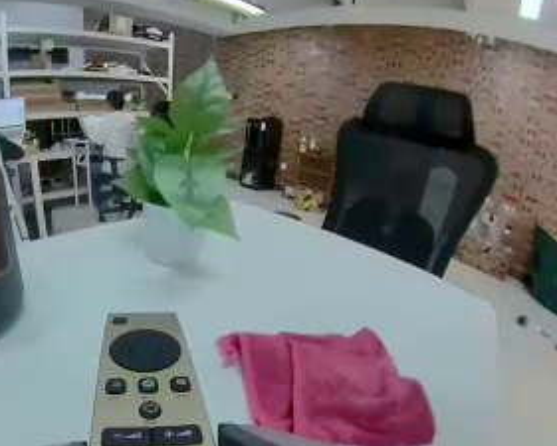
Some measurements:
Prompt: Distance of the spot at pixel 0,223 from camera < 8.1 centimeters? Return JSON.
Response: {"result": false}

Prompt: Of the spot at pixel 195,330 and the spot at pixel 119,139, which one is farther from the camera? Return JSON.
Response: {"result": "spot at pixel 119,139"}

Prompt: between the spot at pixel 337,143 and the spot at pixel 300,226 which is further from camera
Return JSON.
Response: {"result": "spot at pixel 337,143"}

Prompt: What depth does the camera see the spot at pixel 90,165 at in centimetres? Return JSON.
Response: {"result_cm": 235.6}

Prompt: distance from the spot at pixel 90,165 to the spot at pixel 119,139 in centimetres? Return JSON.
Response: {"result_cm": 44.8}

Prompt: Tell me the distance from the viewpoint to the spot at pixel 117,133. Report lengths in centimetres. Return JSON.
Response: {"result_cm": 222.2}

